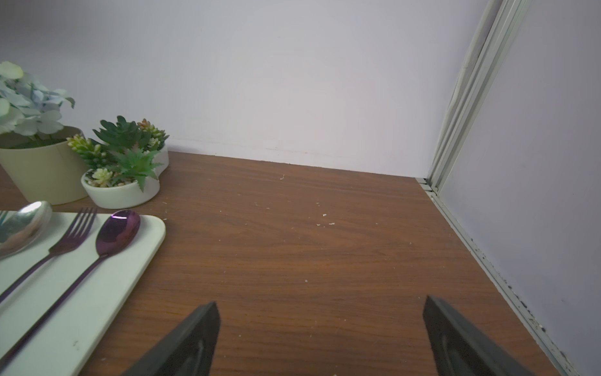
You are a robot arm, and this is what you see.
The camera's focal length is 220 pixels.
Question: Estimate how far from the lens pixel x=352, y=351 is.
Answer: about 0.188 m

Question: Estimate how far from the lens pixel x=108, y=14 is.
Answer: about 0.383 m

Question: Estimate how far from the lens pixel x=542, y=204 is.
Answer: about 0.264 m

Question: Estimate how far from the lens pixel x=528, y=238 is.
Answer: about 0.278 m

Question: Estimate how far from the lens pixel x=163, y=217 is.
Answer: about 0.324 m

